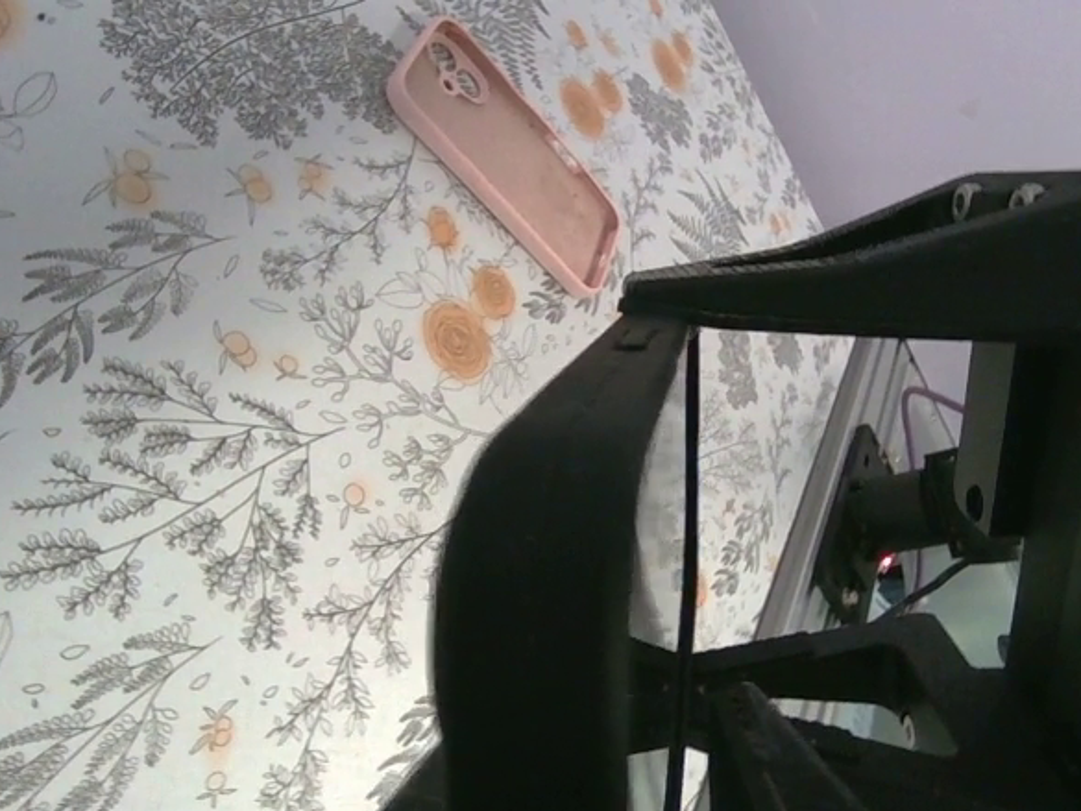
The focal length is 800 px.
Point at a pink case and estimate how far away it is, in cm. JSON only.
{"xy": [455, 96], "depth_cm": 40.6}
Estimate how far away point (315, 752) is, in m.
0.27
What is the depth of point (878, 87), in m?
0.75
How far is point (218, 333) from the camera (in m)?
0.28
